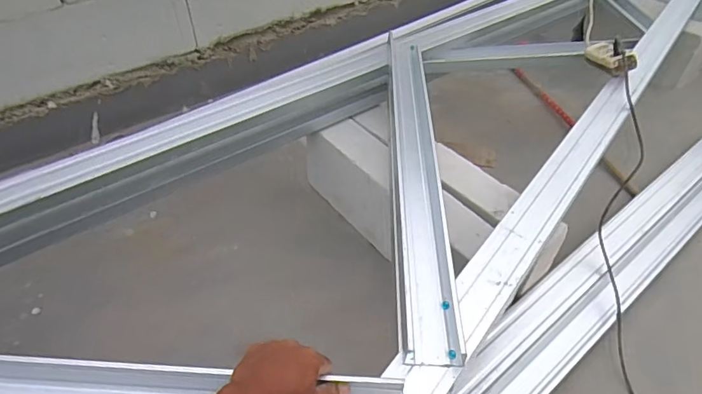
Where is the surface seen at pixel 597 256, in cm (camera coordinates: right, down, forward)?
(54.2, 13.1, 105.2)

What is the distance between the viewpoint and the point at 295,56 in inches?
62.30

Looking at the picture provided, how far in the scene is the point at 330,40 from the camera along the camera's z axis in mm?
1646

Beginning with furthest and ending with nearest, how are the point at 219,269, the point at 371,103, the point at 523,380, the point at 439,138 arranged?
the point at 439,138, the point at 371,103, the point at 219,269, the point at 523,380

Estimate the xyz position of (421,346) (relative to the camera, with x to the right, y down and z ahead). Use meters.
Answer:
(0.091, 0.194, 0.620)

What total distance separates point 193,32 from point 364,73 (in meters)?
0.577

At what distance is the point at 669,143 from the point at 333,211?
1.331m

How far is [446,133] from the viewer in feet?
4.787

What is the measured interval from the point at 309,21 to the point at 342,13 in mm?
136

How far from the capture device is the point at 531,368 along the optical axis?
88.0 centimetres

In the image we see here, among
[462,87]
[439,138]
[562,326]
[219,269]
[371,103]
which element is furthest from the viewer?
[462,87]

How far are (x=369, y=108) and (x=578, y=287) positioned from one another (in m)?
0.634

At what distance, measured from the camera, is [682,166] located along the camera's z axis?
1307mm

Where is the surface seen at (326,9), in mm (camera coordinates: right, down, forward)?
(-82, -628, 1602)

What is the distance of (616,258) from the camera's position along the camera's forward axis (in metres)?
1.056

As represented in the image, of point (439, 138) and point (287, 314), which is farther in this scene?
point (439, 138)

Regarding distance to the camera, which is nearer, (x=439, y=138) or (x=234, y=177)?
(x=234, y=177)

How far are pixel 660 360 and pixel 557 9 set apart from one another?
1064 mm

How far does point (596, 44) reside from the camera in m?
1.278

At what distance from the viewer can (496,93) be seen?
1594 millimetres

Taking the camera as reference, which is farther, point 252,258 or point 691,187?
point 691,187

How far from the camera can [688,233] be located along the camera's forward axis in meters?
1.182

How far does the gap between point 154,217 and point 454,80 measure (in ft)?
3.437
